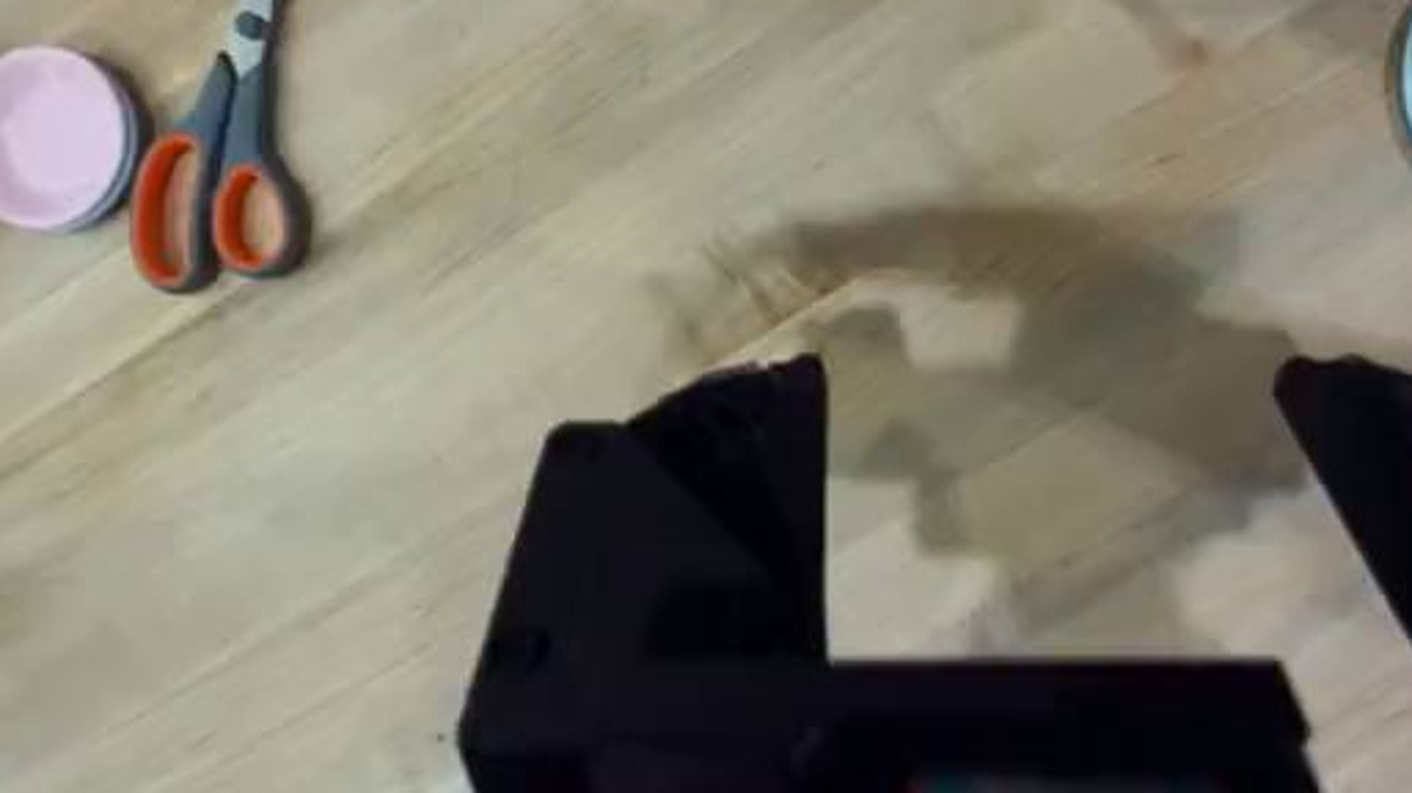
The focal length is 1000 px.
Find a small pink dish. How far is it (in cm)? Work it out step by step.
Position in the image: (42, 139)
Endpoints: (16, 223), (81, 54)
Apparent span = √((81 - 16)² + (223 - 54)²) = 181 px
True span ≈ 8.0 cm
Depth = focal length · true span / apparent span = 1000 · 8.0 / 181 = 44.2 cm
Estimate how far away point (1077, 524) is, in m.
0.394
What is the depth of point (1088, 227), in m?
0.396
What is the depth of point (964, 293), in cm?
40.1
